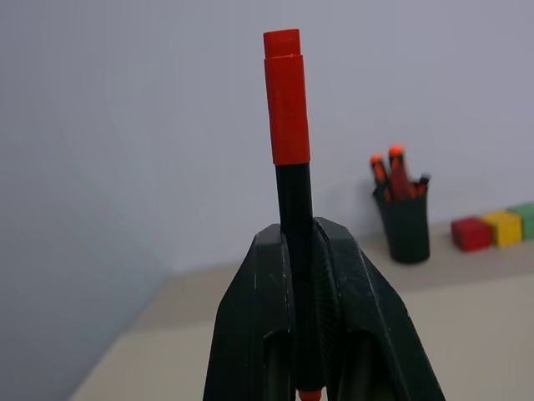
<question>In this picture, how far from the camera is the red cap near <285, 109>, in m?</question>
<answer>0.087</answer>
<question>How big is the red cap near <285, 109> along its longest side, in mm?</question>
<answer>34</answer>
